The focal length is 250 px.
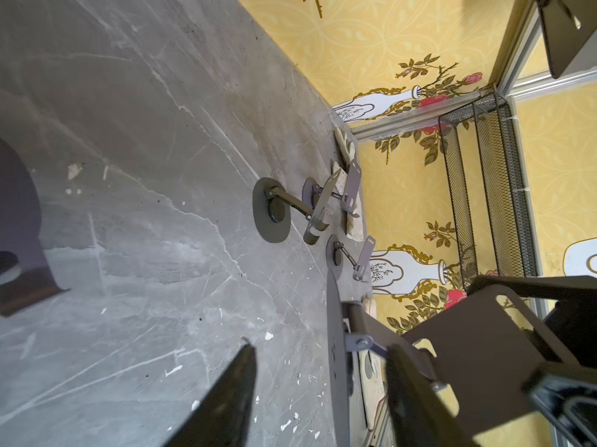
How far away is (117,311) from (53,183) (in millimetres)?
83

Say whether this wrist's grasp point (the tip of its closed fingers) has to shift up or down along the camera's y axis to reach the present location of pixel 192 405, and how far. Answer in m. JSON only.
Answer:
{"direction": "down", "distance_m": 0.091}

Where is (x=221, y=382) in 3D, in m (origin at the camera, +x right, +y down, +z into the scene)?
(-0.022, 0.044, 0.078)

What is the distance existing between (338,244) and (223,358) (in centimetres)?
31.2

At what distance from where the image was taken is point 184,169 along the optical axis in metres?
0.231

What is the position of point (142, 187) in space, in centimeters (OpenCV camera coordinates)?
(-11.7, -2.6, 19.9)

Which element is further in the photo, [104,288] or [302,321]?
[302,321]

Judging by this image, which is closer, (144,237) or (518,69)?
(144,237)

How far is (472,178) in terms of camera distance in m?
0.651

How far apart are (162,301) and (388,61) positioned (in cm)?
55.1

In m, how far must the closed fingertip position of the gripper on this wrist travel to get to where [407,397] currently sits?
0.035

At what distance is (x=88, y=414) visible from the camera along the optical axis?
16.0 centimetres

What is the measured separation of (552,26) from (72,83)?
54.4 centimetres

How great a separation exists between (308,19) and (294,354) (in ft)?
1.555

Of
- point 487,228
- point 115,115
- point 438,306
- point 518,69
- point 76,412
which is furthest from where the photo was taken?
point 438,306

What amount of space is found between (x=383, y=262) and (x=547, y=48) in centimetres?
57.0

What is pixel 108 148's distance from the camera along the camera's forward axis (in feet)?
0.596

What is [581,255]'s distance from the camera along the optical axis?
0.545m

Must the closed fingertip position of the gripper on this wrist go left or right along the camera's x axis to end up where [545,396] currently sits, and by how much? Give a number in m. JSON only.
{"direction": "right", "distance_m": 0.104}

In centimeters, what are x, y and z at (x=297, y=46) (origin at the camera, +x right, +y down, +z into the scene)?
(0.0, -29.8, 44.1)

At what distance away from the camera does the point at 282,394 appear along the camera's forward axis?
0.316m

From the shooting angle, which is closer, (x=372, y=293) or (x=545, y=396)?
(x=545, y=396)

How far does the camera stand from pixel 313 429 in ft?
1.206

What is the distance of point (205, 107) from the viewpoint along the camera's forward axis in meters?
0.259

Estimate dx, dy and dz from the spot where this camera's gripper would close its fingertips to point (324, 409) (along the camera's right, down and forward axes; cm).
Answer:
(3.6, 23.0, 30.7)

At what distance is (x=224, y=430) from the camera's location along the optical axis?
8.0 cm

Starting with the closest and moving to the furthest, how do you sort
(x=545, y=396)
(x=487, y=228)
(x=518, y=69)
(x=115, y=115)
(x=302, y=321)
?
1. (x=545, y=396)
2. (x=115, y=115)
3. (x=302, y=321)
4. (x=518, y=69)
5. (x=487, y=228)
